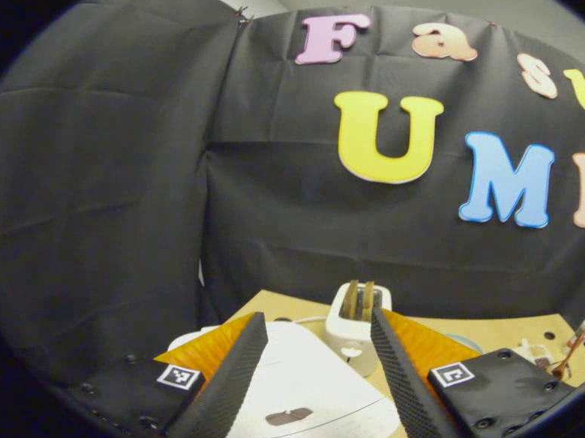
What's the distance between the surface at (272, 162) and the white toaster located at (355, 331) (cm)?
66.1 centimetres.
Tell me: the surface at (191, 76) or the surface at (499, 91), which is nearer the camera?
The surface at (499, 91).
Depth check: which is nearer the camera, the white toaster located at (355, 331) or the surface at (272, 162)?
The white toaster located at (355, 331).
